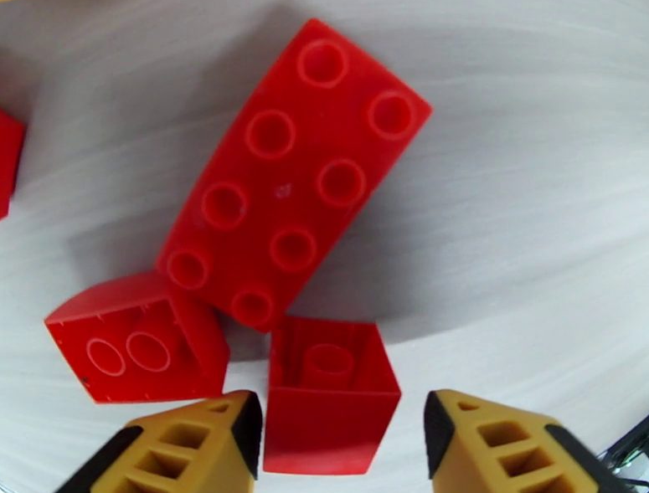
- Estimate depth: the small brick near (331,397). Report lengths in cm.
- around 7.7 centimeters
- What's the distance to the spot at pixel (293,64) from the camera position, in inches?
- around 2.3 inches
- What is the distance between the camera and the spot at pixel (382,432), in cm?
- around 8.3 centimeters
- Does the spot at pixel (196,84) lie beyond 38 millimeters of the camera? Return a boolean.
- true
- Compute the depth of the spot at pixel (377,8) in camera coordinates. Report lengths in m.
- around 0.072 meters
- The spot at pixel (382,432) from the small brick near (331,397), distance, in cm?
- around 2.1 centimeters
